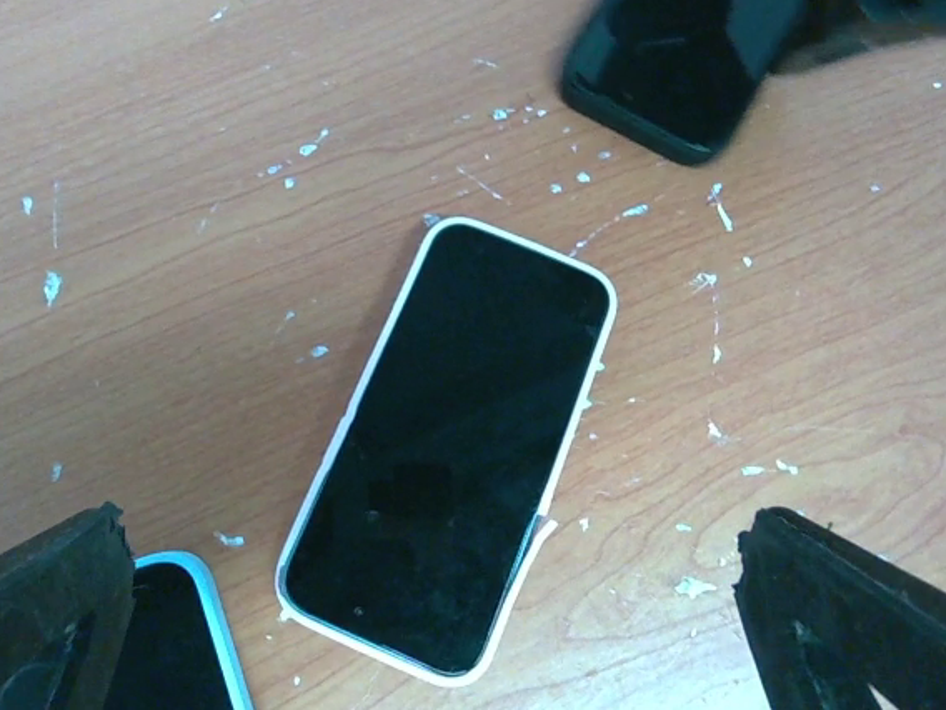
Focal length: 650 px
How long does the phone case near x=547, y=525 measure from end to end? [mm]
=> 151 millimetres
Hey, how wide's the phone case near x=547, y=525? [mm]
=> 75 millimetres
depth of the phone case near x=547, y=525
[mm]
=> 226 millimetres
